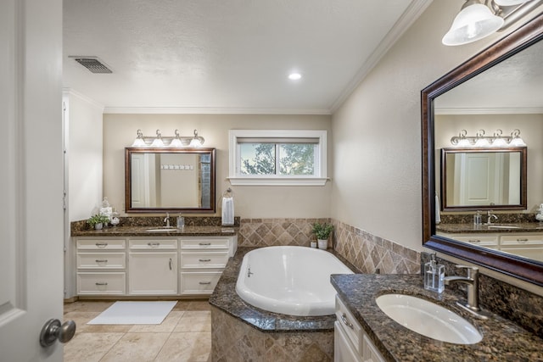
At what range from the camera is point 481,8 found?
1032mm

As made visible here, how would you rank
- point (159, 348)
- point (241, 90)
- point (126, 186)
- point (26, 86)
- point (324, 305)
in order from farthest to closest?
point (126, 186) → point (241, 90) → point (159, 348) → point (324, 305) → point (26, 86)

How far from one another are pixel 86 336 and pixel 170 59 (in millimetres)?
2714

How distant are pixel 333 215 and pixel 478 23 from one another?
288cm

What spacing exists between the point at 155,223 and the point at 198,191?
75cm

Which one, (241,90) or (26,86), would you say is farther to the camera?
(241,90)

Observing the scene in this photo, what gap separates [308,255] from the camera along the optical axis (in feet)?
11.2

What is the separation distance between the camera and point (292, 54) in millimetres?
2242

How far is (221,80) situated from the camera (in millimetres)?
2801

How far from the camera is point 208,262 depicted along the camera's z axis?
3.25 meters

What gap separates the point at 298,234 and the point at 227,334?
2.09m

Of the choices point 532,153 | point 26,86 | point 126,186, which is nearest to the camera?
point 26,86

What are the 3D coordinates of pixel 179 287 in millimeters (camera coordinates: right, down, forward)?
(-1136, 1319, 3248)

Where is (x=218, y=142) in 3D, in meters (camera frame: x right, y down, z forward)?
(-0.77, -0.56, 3.81)

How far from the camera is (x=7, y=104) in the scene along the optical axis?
0.58 metres

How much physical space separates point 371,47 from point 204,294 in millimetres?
3192

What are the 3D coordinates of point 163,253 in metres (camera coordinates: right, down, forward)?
(-1.33, 0.90, 3.24)

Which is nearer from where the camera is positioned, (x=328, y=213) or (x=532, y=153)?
(x=532, y=153)

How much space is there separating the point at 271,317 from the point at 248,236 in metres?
2.01

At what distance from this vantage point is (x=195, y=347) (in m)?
2.34

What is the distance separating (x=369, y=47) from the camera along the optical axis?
6.95ft

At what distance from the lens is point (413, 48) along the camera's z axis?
5.72ft

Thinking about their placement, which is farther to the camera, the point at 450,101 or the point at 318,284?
the point at 318,284
